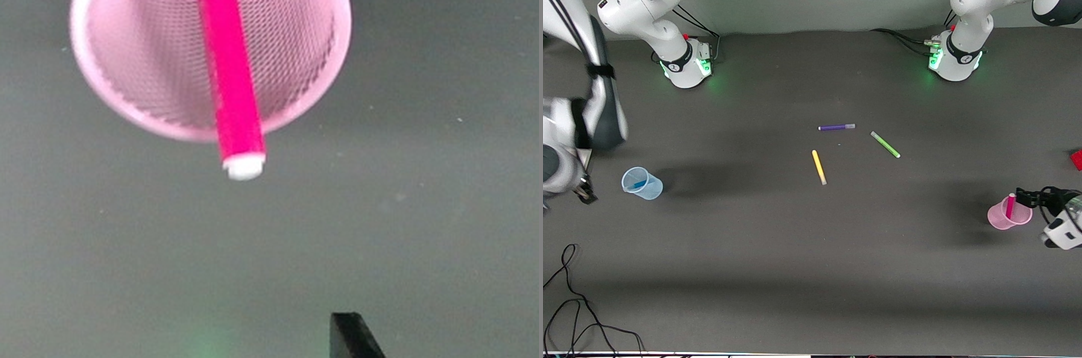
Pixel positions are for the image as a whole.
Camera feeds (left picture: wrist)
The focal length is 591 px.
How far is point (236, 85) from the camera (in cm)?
20.2
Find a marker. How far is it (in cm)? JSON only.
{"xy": [222, 41], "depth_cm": 20.6}
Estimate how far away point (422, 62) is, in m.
0.311
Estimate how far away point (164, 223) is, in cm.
40.9
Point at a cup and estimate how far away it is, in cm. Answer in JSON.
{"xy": [140, 41], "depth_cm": 23.5}
